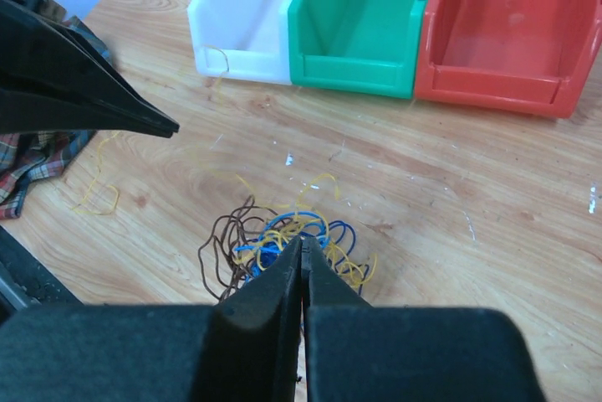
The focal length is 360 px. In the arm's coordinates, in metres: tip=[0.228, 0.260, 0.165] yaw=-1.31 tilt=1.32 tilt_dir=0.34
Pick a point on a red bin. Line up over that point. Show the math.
Red bin: at (508, 50)
Going straight down, the gripper lands at: (366, 305)
Error right in the image ~ 0.146 m
Error up in the image ~ 0.222 m
Image right, in the arm's axes = (cos(yaw), sin(yaw)) = (cos(-1.31), sin(-1.31)) = (0.258, -0.966)
Image up, in the arm's axes = (-sin(yaw), cos(yaw)) = (0.966, 0.258)
Move = error right * image right + error up * image up = 0.146 * (0.258, -0.966) + 0.222 * (0.966, 0.258) = (0.252, -0.084) m
Target = tip + move = (0.228, 0.260) + (0.252, -0.084) = (0.480, 0.176) m
Distance to move = sqrt(0.252**2 + (-0.084)**2) = 0.266 m
Lined up already (within 0.02 m)? 0.266 >= 0.02, so no
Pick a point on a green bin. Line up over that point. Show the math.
Green bin: at (353, 37)
Going straight down, the gripper lands at: (366, 305)
Error right in the image ~ 0.002 m
Error up in the image ~ 0.282 m
Image right, in the arm's axes = (cos(yaw), sin(yaw)) = (cos(-1.31), sin(-1.31)) = (0.258, -0.966)
Image up, in the arm's axes = (-sin(yaw), cos(yaw)) = (0.966, 0.258)
Move = error right * image right + error up * image up = 0.002 * (0.258, -0.966) + 0.282 * (0.966, 0.258) = (0.273, 0.071) m
Target = tip + move = (0.228, 0.260) + (0.273, 0.071) = (0.501, 0.331) m
Distance to move = sqrt(0.273**2 + 0.071**2) = 0.282 m
Lined up already (within 0.02 m)? 0.282 >= 0.02, so no
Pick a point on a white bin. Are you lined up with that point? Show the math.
White bin: at (240, 27)
Going straight down, the gripper lands at: (366, 305)
Error right in the image ~ -0.133 m
Error up in the image ~ 0.326 m
Image right, in the arm's axes = (cos(yaw), sin(yaw)) = (cos(-1.31), sin(-1.31)) = (0.258, -0.966)
Image up, in the arm's axes = (-sin(yaw), cos(yaw)) = (0.966, 0.258)
Move = error right * image right + error up * image up = -0.133 * (0.258, -0.966) + 0.326 * (0.966, 0.258) = (0.281, 0.213) m
Target = tip + move = (0.228, 0.260) + (0.281, 0.213) = (0.509, 0.473) m
Distance to move = sqrt(0.281**2 + 0.213**2) = 0.353 m
Lined up (within 0.02 m)? 0.353 >= 0.02, so no
